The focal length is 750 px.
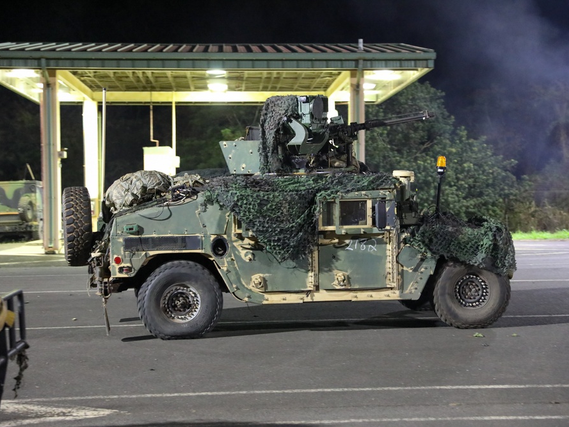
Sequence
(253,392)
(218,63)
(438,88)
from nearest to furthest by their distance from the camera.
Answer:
(253,392) → (218,63) → (438,88)

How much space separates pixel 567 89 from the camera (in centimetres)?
3762

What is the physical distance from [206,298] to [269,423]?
3.36 m

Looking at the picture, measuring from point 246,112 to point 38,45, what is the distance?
11585mm

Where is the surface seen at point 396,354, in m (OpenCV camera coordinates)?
(1.19, 1.50, 8.01)

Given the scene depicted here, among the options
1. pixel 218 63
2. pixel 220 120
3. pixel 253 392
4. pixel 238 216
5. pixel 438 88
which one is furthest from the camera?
pixel 438 88

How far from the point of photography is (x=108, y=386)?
6816mm

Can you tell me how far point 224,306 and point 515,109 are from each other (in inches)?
1237

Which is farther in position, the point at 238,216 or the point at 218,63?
the point at 218,63

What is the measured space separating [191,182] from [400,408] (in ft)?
14.3

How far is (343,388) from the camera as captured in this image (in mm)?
6650

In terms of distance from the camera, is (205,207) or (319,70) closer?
(205,207)

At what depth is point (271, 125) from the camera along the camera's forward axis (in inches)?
385

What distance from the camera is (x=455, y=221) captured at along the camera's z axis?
9.47 meters

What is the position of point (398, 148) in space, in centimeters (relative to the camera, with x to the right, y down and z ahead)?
(447, -256, 2945)

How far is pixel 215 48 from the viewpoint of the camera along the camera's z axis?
70.2 ft

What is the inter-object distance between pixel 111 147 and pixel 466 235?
33.0 meters

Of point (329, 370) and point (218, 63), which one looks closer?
point (329, 370)

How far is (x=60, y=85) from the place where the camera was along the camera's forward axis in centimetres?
2308

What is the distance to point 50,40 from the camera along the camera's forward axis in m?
45.3

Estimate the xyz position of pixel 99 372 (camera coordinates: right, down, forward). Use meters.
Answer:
(-1.82, 1.56, 7.39)

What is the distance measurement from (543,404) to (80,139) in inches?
1357

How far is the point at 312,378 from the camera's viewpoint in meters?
7.04
